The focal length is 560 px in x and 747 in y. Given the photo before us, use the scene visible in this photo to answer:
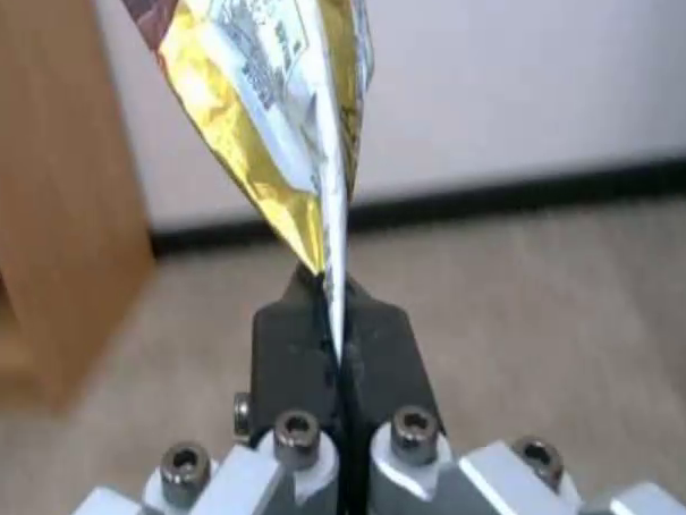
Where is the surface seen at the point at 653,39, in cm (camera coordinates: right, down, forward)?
(37.7, -20.0, 74.1)

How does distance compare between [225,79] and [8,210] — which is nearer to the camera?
[225,79]

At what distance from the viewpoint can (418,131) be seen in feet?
2.654

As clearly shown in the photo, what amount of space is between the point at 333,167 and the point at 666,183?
79.1 cm

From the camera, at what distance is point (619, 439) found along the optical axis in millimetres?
521

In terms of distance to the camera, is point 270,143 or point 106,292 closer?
point 270,143

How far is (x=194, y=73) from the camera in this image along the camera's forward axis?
138 mm

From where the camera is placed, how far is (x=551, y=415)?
1.807ft

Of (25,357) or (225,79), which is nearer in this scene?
(225,79)

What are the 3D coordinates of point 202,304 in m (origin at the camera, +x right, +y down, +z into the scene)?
(-0.209, 0.052, 0.794)

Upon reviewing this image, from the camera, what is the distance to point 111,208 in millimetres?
788

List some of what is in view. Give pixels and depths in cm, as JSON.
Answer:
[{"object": "yellow-black wrapper", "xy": [257, 56], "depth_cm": 13.6}]

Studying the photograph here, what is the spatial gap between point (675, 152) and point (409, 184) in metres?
0.337

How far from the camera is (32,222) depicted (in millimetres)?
626

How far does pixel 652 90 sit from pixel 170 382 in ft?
2.201

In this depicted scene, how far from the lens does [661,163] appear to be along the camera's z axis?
0.786 metres

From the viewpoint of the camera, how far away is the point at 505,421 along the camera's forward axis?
0.554 meters

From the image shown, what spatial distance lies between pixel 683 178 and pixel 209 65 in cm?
80.7
